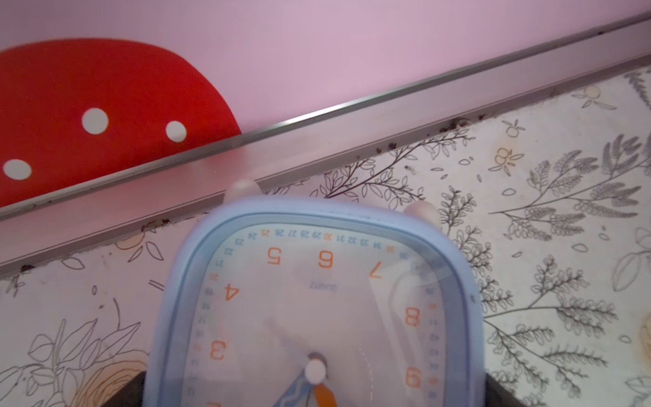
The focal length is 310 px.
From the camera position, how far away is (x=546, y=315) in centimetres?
13.4

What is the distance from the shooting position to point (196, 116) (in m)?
0.149

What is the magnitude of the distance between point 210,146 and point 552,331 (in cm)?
17.4

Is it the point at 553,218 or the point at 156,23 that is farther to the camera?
the point at 553,218

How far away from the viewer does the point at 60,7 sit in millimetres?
94

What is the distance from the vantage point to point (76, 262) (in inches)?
5.33

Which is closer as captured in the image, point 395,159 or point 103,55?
point 103,55

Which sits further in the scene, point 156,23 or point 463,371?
point 156,23

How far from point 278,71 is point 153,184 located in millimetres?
79

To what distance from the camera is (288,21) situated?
4.96 inches

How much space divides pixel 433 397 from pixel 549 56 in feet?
0.608

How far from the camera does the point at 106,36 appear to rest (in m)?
0.106

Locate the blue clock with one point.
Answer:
(316,327)

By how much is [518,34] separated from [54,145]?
236 mm

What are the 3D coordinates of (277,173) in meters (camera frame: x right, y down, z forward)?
(-0.024, -0.013, 0.155)

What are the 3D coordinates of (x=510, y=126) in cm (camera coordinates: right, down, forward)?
(9.4, -3.6, 16.3)

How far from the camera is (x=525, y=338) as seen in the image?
131 mm

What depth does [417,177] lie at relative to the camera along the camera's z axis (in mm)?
153
